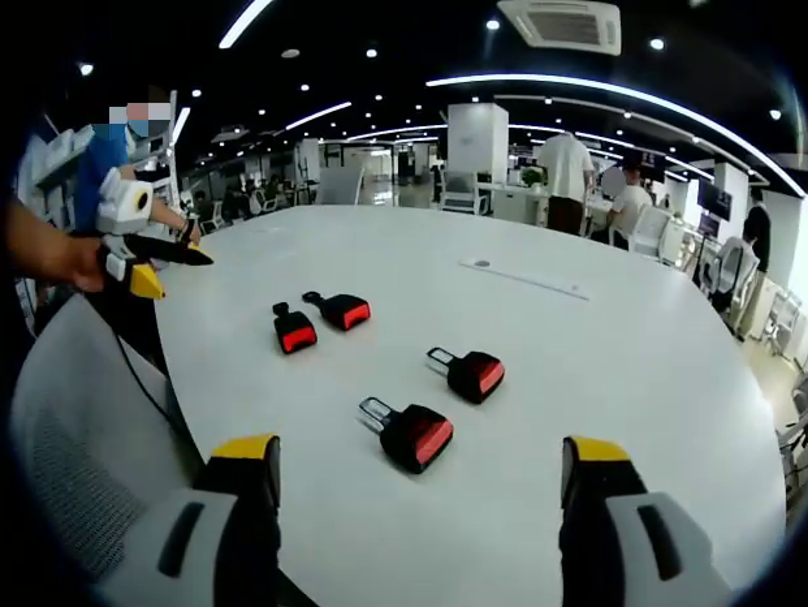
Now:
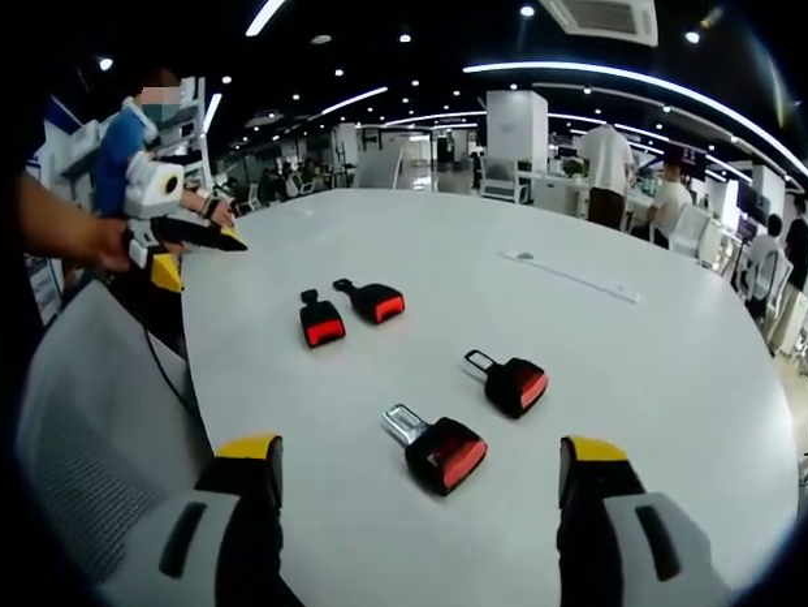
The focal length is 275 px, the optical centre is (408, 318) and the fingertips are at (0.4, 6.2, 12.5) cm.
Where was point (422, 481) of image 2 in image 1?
[396, 461]
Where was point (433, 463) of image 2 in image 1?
[405, 445]
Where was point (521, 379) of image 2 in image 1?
[478, 368]
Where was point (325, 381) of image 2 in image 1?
[300, 382]
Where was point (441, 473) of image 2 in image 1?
[413, 453]
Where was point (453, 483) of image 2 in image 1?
[425, 461]
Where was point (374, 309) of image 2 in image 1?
[342, 317]
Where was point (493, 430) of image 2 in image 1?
[457, 414]
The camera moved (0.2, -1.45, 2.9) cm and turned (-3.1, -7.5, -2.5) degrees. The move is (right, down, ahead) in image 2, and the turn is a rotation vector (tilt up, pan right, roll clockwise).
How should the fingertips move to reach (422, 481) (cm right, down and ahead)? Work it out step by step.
In image 1: (396, 461)
Lens distortion: too large to triangulate
Depth ≈ 18.3 cm
Right of the camera ≈ 1.0 cm
Down from the camera ≈ 12.4 cm
Offset = (right, down, depth) - fingertips = (1.0, 12.4, 18.3) - (0.4, 6.2, 12.5) = (0.6, 6.2, 5.8) cm
If I closed now, would that point be between the fingertips? no
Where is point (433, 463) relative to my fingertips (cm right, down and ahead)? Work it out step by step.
In image 1: (405, 445)
Lens distortion: too large to triangulate
Depth ≈ 17.2 cm
Right of the camera ≈ 1.7 cm
Down from the camera ≈ 10.1 cm
Offset = (right, down, depth) - fingertips = (1.7, 10.1, 17.2) - (0.4, 6.2, 12.5) = (1.3, 3.9, 4.7) cm
If I closed now, would that point be between the fingertips? no
